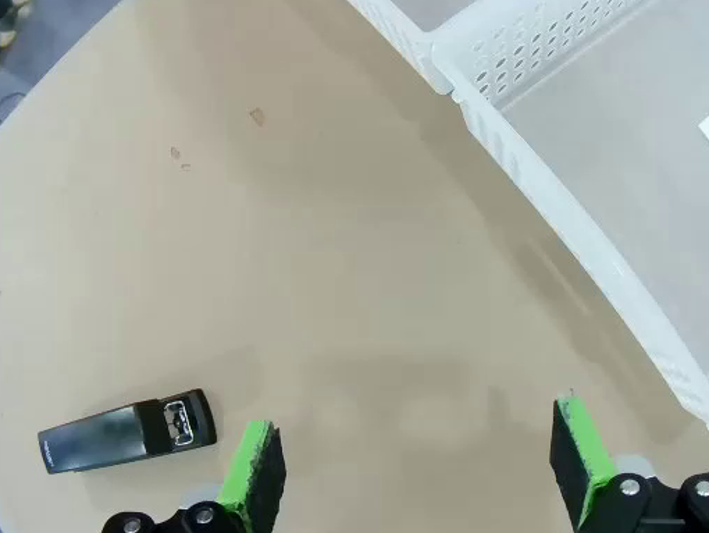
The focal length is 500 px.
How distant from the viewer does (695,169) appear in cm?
23.7

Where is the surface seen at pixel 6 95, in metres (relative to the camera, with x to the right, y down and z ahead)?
(-1.469, -0.716, 1.668)

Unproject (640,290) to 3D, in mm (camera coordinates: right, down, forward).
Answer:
(109, 9, 171)

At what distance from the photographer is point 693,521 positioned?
3.09 inches

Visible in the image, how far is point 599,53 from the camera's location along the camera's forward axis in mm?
258

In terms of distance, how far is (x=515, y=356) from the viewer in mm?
246

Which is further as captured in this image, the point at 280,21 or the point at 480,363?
the point at 280,21

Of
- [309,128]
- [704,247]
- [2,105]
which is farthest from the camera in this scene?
[2,105]

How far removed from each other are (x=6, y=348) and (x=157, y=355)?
15.4 cm

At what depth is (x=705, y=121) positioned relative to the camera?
0.239 metres

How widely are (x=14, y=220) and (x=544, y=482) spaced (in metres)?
0.413

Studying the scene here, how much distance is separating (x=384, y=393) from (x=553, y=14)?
0.705ft

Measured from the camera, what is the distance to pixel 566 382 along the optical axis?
23.8 centimetres

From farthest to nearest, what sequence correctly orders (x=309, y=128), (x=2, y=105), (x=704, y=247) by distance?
(x=2, y=105), (x=309, y=128), (x=704, y=247)

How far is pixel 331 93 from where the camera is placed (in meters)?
0.291

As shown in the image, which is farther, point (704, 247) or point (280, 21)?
point (280, 21)

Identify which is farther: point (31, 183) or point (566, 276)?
point (31, 183)

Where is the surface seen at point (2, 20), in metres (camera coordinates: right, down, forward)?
(-1.646, -1.134, 1.714)

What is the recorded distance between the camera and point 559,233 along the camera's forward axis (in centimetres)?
24.3

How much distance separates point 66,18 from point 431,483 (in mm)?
2188

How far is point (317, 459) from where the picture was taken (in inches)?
10.24

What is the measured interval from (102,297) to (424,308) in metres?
0.210

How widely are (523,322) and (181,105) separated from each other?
0.255m
